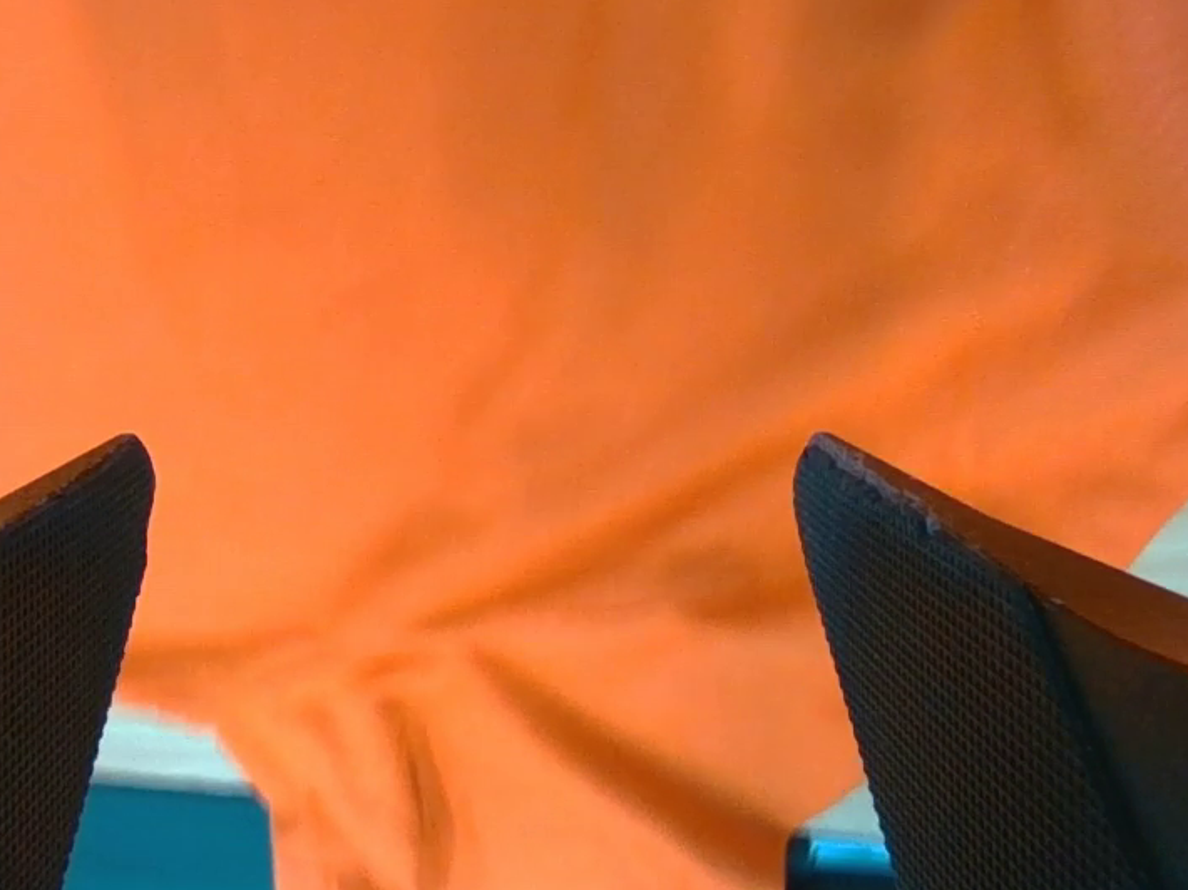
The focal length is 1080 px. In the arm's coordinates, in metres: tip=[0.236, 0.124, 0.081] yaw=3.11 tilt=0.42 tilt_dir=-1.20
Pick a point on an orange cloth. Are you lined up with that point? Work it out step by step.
Orange cloth: pixel (432, 173)
Where the gripper would land: (544, 236)
Gap right in the image ≈ -0.022 m
Gap up in the image ≈ 0.012 m
Image right, in the arm's axes = (cos(yaw), sin(yaw)) = (cos(3.11), sin(3.11)) = (-1.000, 0.032)
Image up, in the arm's axes = (-sin(yaw), cos(yaw)) = (-0.032, -1.000)
Move = gap right * image right + gap up * image up = -0.022 * (-1.000, 0.032) + 0.012 * (-0.032, -1.000) = (0.022, -0.013) m
Target = tip + move = (0.236, 0.124) + (0.022, -0.013) = (0.258, 0.111) m
Length of the move = sqrt(0.022^2 + (-0.013)^2) = 0.026 m
Lined up (within 0.02 m)? 0.026 >= 0.02, so no
